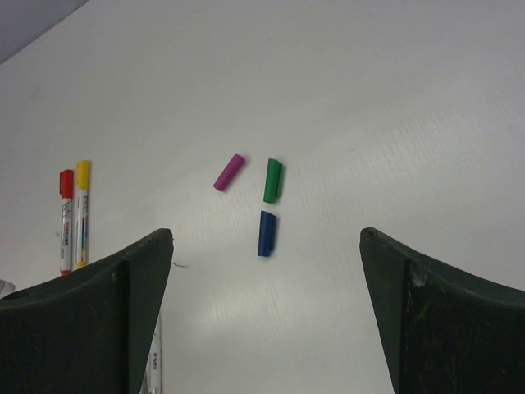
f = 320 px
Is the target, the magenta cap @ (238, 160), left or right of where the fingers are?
Left
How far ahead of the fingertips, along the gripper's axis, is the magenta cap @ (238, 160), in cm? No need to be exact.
15 centimetres
